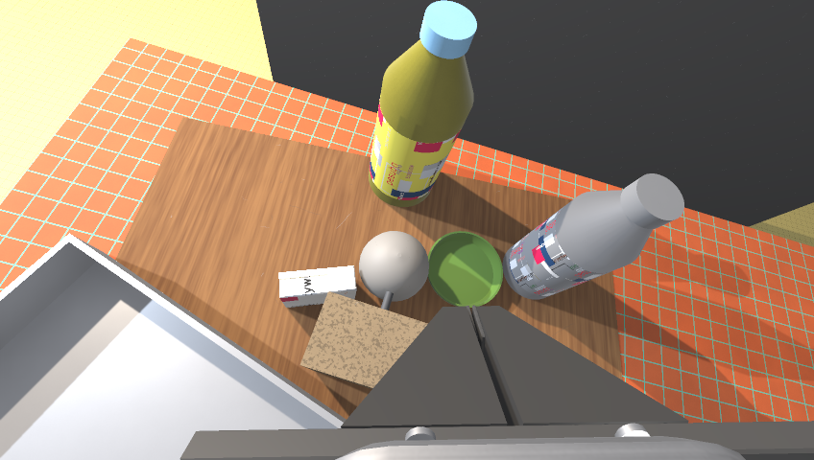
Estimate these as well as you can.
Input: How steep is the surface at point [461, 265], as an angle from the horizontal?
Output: roughly 0°
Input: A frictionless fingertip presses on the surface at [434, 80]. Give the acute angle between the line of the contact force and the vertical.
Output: roughly 61°
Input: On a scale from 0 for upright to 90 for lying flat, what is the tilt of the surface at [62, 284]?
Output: roughly 1°
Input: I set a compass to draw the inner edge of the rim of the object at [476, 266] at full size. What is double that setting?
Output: roughly 7 cm
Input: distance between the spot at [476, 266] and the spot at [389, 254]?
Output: roughly 10 cm
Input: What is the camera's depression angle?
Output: roughly 66°
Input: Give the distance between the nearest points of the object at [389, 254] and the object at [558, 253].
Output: roughly 8 cm
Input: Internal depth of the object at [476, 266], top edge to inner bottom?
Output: roughly 1 cm
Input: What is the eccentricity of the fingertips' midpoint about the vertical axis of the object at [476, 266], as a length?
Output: roughly 10 cm
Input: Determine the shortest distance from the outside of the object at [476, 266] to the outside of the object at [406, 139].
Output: roughly 4 cm
